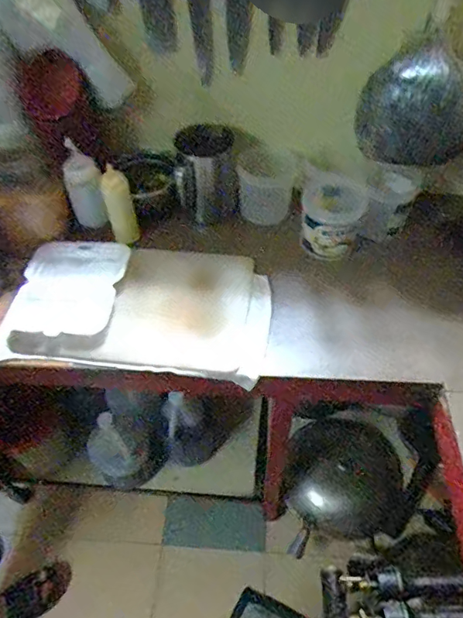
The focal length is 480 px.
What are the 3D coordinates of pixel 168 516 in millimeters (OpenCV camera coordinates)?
(-173, 569, 1312)

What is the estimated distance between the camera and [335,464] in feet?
4.120

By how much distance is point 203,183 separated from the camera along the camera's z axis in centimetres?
90.9

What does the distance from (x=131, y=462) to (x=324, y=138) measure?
0.921 m

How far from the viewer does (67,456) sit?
4.011 ft

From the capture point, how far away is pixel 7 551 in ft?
4.341

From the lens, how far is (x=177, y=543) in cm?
133.2

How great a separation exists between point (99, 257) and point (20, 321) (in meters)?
0.182

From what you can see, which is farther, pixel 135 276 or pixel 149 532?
pixel 149 532

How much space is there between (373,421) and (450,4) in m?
0.940

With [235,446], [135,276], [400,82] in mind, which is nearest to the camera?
[400,82]

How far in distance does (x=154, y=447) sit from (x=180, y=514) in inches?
8.90

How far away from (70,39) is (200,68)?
288 mm

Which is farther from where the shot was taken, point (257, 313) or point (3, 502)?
point (3, 502)

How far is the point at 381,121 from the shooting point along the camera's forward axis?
0.757 meters

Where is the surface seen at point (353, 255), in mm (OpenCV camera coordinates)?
(222, -98, 869)

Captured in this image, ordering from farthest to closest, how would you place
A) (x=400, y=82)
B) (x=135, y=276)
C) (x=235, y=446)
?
(x=235, y=446) → (x=135, y=276) → (x=400, y=82)

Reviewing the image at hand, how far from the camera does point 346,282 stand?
2.840 ft

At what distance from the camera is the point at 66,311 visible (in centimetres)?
90.2

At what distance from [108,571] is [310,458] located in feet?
2.128

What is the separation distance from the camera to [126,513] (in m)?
1.310

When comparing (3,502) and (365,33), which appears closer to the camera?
(365,33)

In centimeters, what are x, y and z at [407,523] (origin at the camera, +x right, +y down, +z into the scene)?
(43.7, 53.4, 118.5)
